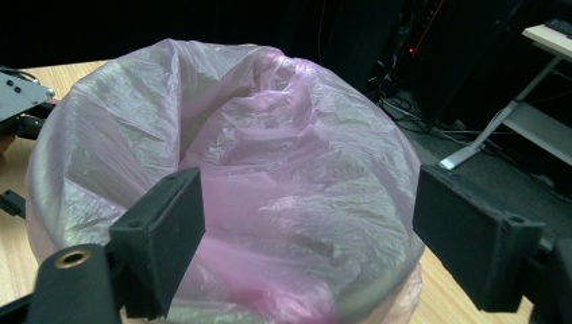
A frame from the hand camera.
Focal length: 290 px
the point at [494, 99] camera depth	6 feet
which nearer the point at [567, 145] or the pink bag at pixel [270, 176]	the pink bag at pixel [270, 176]
lens-to-point at [513, 41] distance	4 feet
